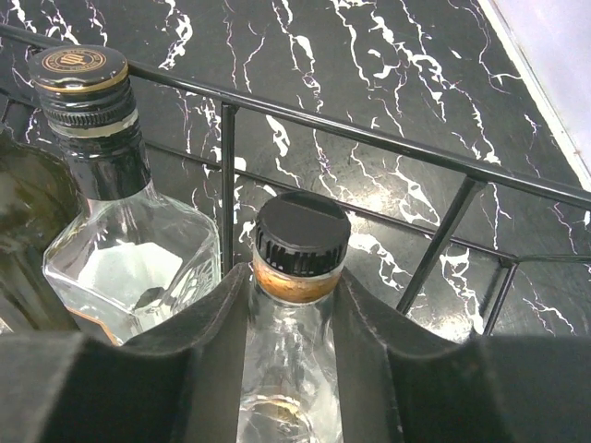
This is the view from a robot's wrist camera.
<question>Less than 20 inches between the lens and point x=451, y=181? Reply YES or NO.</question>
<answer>YES</answer>
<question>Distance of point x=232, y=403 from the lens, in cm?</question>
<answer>9.5 centimeters</answer>
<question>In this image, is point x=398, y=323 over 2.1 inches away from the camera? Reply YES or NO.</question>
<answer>YES</answer>
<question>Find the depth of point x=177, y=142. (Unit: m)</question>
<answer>0.351 meters</answer>
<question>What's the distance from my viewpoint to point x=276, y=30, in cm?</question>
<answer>34.2 centimeters</answer>
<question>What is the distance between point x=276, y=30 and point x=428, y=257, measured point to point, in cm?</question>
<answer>29.5 centimeters</answer>
